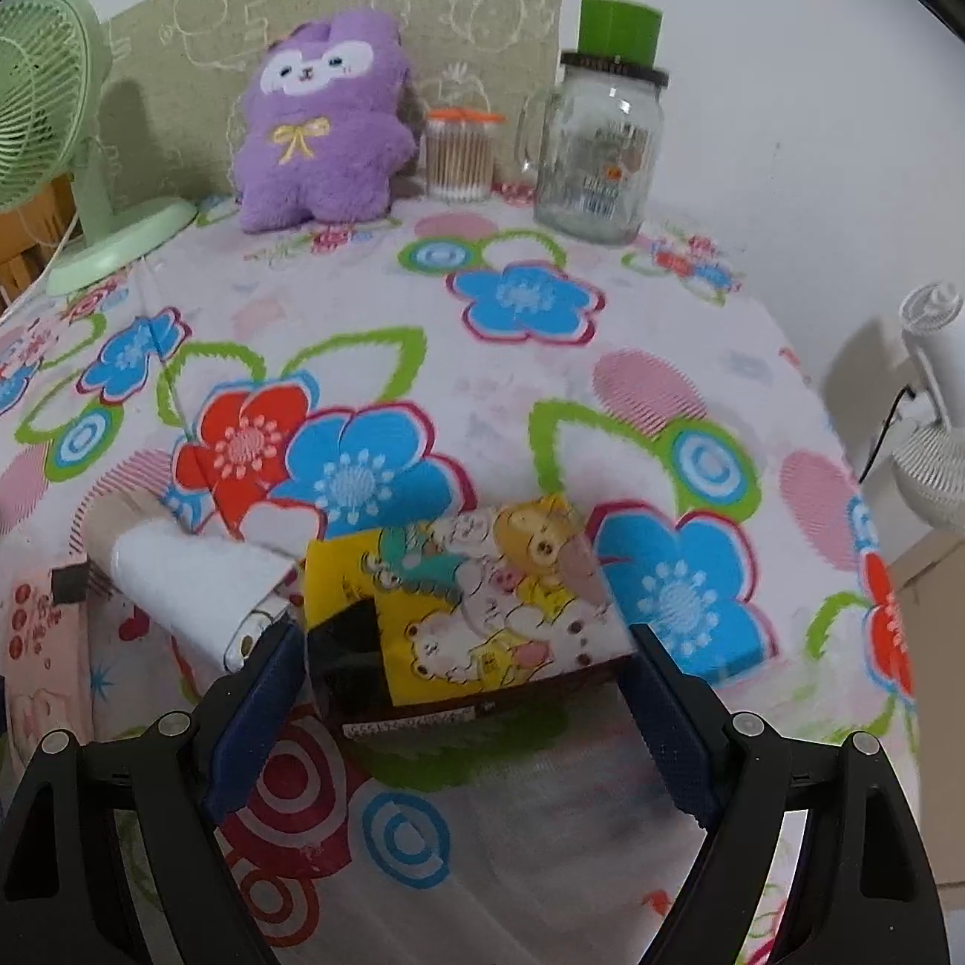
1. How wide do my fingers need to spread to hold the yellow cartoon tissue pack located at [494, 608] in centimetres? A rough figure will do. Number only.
5
